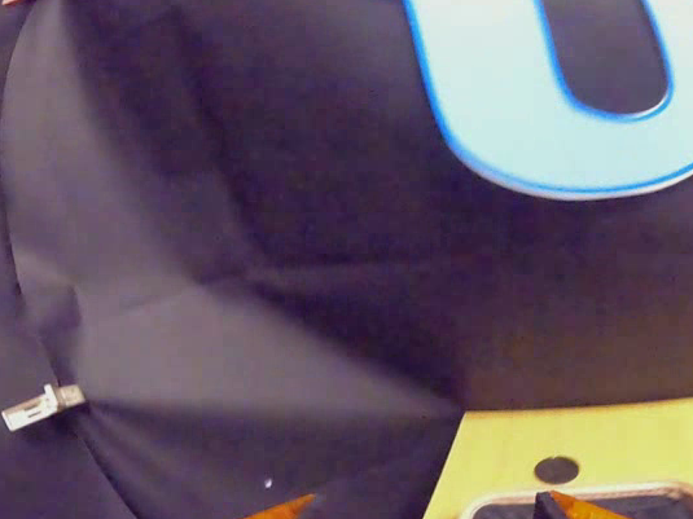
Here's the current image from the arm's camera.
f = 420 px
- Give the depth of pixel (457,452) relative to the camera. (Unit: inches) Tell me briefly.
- The z-distance from the camera to pixel (457,452) is 18.2 inches.
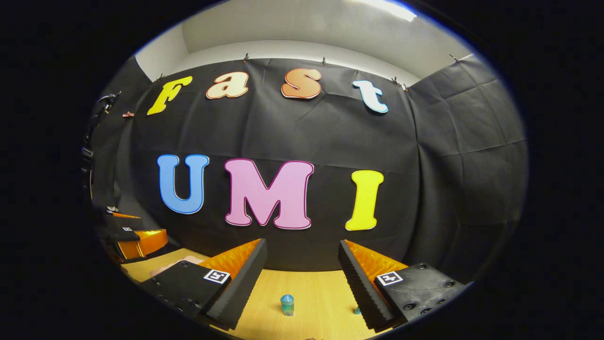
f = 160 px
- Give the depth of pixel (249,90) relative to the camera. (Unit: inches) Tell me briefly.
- The z-distance from the camera to pixel (249,90) is 24.3 inches.
